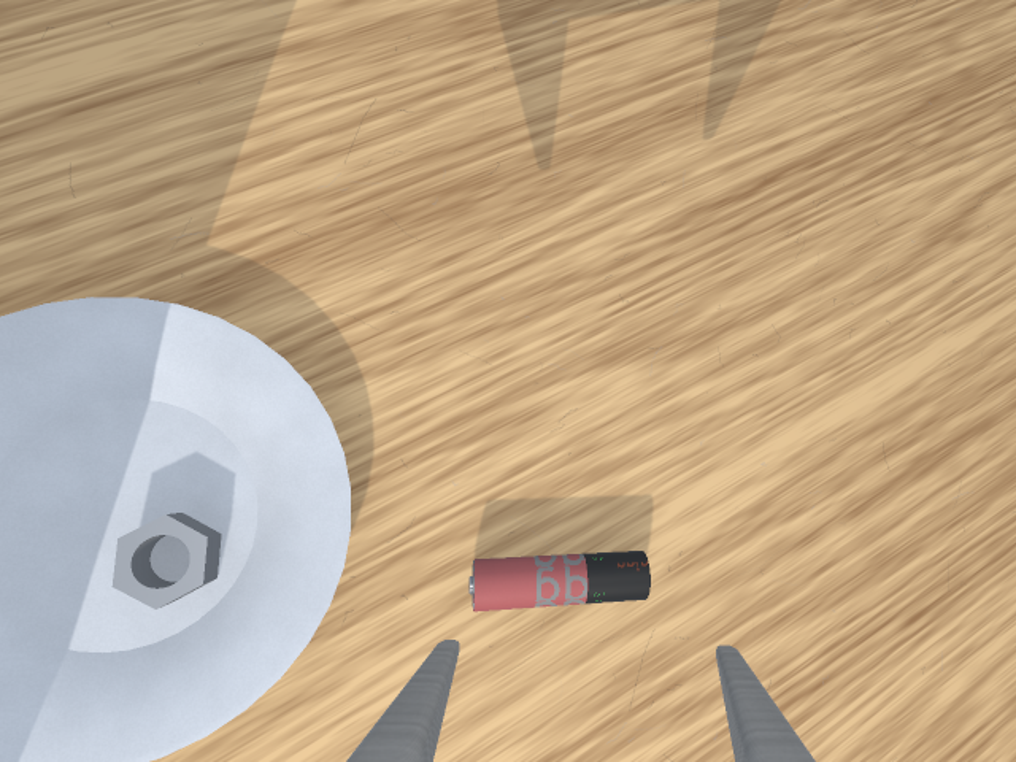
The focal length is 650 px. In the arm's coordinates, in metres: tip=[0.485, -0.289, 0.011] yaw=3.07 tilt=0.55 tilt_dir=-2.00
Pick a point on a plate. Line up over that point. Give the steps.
Plate: at (91, 469)
Going straight down, the gripper lands at: (537, 585)
Offset right in the image ≈ -0.150 m
Offset up in the image ≈ 0.037 m
Image right, in the arm's axes = (cos(yaw), sin(yaw)) = (cos(3.07), sin(3.07)) = (-0.997, 0.072)
Image up, in the arm's axes = (-sin(yaw), cos(yaw)) = (-0.072, -0.997)
Move = offset right × image right + offset up × image up = -0.150 × (-0.997, 0.072) + 0.037 × (-0.072, -0.997) = (0.147, -0.048) m
New position = tip + move = (0.485, -0.289) + (0.147, -0.048) = (0.632, -0.337) m
Distance to move = √(0.147² + (-0.048)²) = 0.155 m
Lined up before the move (within 0.02 m)? 0.155 ≥ 0.02, so no
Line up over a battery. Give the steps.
Battery: at (559, 580)
Going straight down, the gripper lands at: (537, 585)
Offset right in the image ≈ 0.009 m
Offset up in the image ≈ 0.002 m
Image right, in the arm's axes = (cos(yaw), sin(yaw)) = (cos(3.07), sin(3.07)) = (-0.997, 0.072)
Image up, in the arm's axes = (-sin(yaw), cos(yaw)) = (-0.072, -0.997)
Move = offset right × image right + offset up × image up = 0.009 × (-0.997, 0.072) + 0.002 × (-0.072, -0.997) = (-0.009, -0.001) m
New position = tip + move = (0.485, -0.289) + (-0.009, -0.001) = (0.476, -0.290) m
Distance to move = √((-0.009)² + (-0.001)²) = 0.009 m
Lined up before the move (within 0.02 m)? 0.009 < 0.02, so yes
